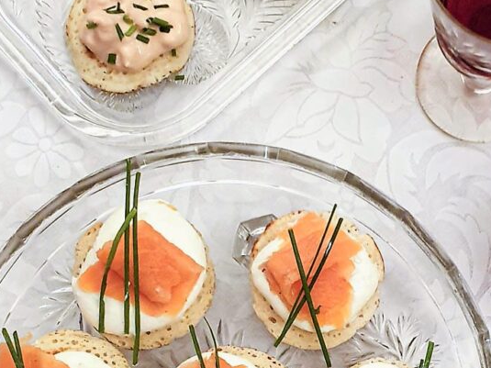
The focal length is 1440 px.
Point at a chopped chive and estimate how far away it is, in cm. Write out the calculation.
Position in the image: (135, 270)
Edges: (135, 363), (137, 172)
Size in the image = sqrt((137 - 135)**2 + (363 - 172)**2) = 191 px
True size ~ 7.4 cm
Distance = focal length * true size / size in the image = 1440 * 7.4 / 191 = 55.8 cm
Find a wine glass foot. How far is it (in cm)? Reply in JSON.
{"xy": [473, 104], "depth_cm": 61.7}
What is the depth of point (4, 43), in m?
0.617
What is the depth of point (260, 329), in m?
0.601
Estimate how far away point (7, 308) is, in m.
0.583
